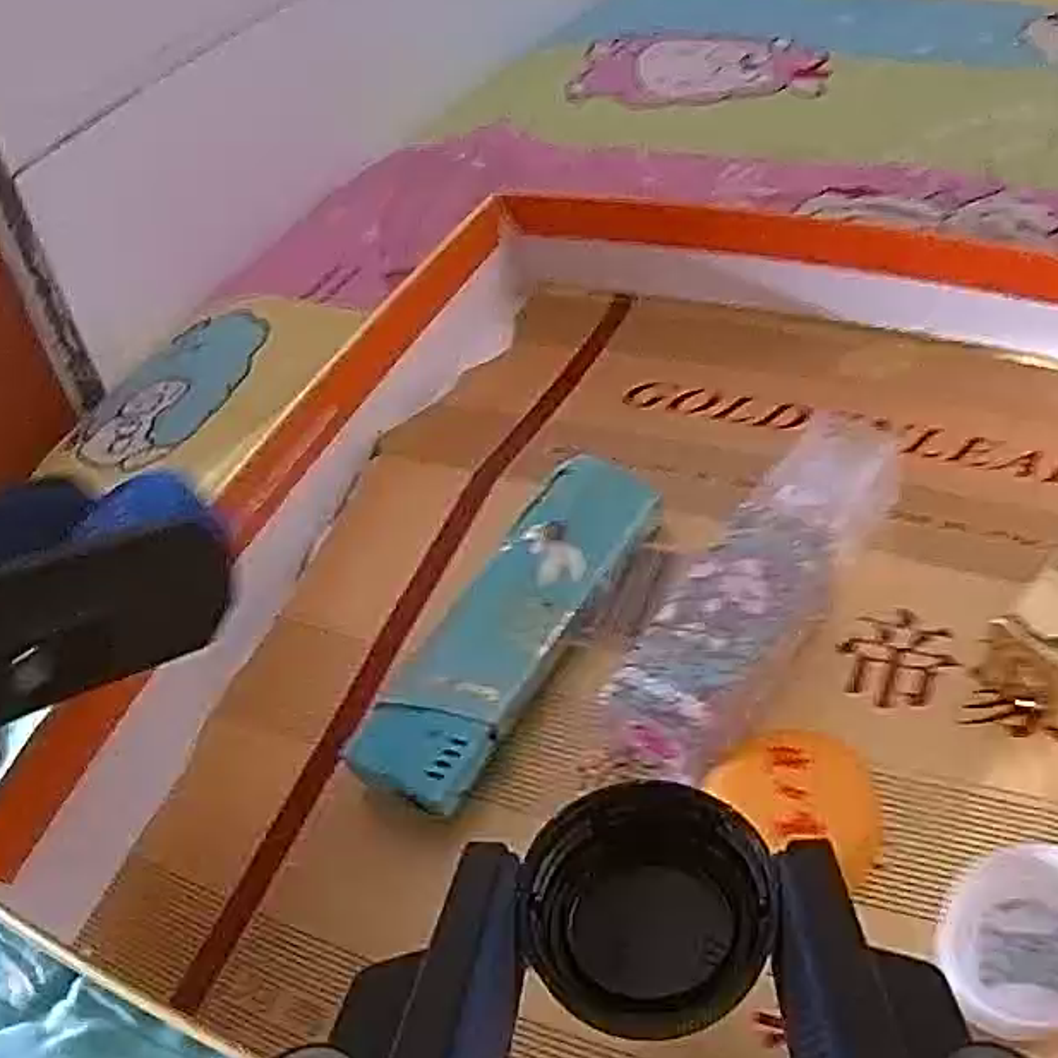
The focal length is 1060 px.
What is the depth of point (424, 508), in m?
0.230
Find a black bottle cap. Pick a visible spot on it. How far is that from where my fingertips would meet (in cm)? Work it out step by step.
Where the fingertips would meet: pixel (661, 891), depth ≈ 12.9 cm
Black bottle cap: pixel (649, 890), depth ≈ 12.1 cm
Ahead = object depth - fingertip depth = 12.1 - 12.9 = -0.8 cm
Right of the fingertips ≈ -0.1 cm
Down from the fingertips ≈ -0.3 cm
Distance = √(ahead² + right² + down²) = √((-0.8)² + (-0.1)² + (-0.3)²) = 0.9 cm
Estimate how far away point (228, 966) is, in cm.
16.7
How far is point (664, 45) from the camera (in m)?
0.457
